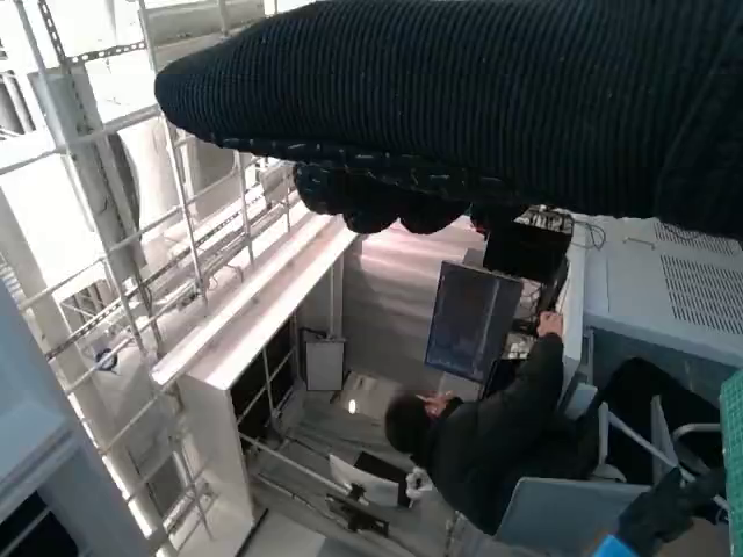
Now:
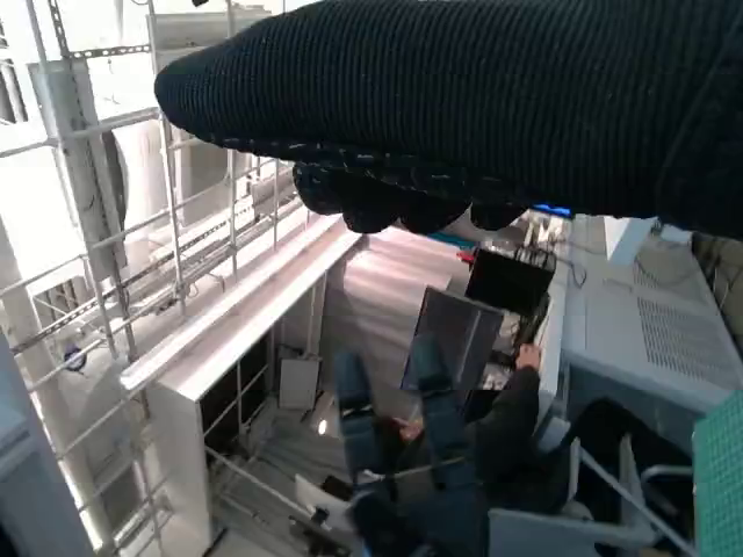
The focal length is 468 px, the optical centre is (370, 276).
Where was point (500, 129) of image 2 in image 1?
on the gripper
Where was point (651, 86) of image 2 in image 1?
on the gripper
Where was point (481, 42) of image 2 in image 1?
on the gripper
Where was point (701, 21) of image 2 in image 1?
on the gripper
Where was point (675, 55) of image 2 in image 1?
on the gripper
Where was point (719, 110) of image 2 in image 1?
on the gripper
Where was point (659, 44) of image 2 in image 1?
on the gripper
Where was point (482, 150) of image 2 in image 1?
on the gripper
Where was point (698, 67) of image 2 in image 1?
on the gripper
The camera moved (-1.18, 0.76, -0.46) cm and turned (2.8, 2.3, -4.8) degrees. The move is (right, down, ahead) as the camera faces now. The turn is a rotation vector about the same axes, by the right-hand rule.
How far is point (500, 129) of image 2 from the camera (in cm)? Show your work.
In image 1: it moves with the camera, so can't triangulate
Estimated depth ≈ 6.0 cm
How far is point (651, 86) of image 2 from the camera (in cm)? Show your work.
In image 1: it moves with the camera, so can't triangulate
Estimated depth ≈ 5.2 cm
